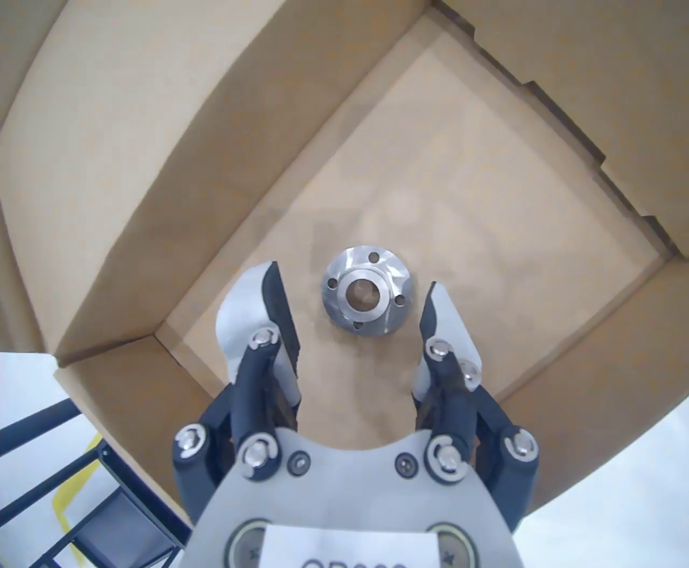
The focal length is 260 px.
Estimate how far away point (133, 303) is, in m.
0.14
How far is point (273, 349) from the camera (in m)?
0.09
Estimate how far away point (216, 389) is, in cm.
17.6
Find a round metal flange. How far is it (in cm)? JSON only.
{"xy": [368, 296], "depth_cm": 15.2}
